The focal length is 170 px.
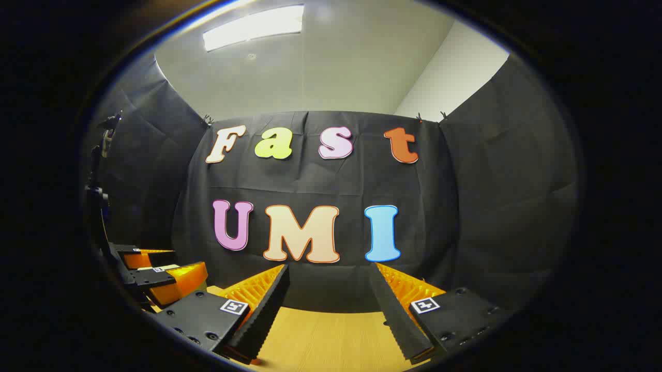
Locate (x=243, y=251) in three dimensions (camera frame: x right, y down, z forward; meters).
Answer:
(-0.441, 0.351, 0.695)

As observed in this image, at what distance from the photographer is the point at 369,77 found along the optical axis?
1773 millimetres

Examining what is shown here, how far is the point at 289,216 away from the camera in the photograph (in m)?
0.756

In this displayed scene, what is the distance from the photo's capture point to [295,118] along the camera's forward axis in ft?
3.291

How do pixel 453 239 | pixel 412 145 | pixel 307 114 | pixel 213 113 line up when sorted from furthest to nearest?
pixel 213 113 → pixel 307 114 → pixel 412 145 → pixel 453 239

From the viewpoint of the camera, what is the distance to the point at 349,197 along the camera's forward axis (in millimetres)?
782

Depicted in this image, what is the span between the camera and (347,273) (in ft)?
2.140

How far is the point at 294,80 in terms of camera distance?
182.8 centimetres

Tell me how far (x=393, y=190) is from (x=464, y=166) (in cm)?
47.1

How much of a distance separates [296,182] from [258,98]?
2352 millimetres

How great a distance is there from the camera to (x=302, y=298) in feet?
2.054

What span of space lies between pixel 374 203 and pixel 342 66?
2.137m

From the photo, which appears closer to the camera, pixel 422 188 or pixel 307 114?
pixel 422 188

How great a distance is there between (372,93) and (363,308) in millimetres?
2856

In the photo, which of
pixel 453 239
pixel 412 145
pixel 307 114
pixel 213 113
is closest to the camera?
pixel 453 239

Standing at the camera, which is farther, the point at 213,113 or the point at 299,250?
the point at 213,113

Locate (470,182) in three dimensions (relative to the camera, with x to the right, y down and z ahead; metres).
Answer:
(0.734, -0.051, 0.634)

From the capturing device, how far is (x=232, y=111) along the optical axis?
2316 millimetres

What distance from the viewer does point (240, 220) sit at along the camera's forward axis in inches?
29.21

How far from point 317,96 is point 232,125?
1726 mm

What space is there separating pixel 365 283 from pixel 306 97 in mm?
2744

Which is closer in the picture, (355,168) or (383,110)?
(355,168)

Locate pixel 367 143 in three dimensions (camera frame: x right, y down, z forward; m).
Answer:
(0.213, -0.310, 0.905)
